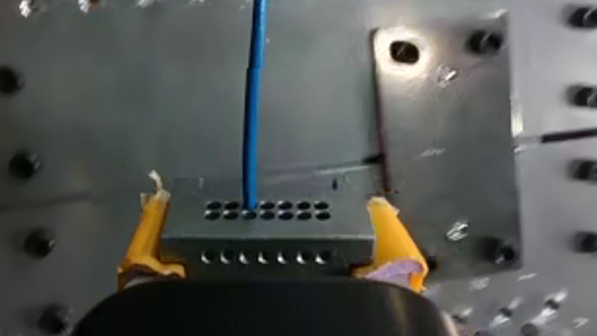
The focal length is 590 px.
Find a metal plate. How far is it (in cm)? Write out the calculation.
Location: (441, 81)
Opposite edges: (439, 22), (464, 275)
Apparent span = sqrt((464 - 439)**2 + (275 - 22)**2) = 254 px
True span ~ 9.6 cm
Distance from the camera = focal length * true span / apparent span = 590 * 9.6 / 254 = 22.3 cm
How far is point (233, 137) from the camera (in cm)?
21.5
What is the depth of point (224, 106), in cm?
21.3
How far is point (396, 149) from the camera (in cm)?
21.7
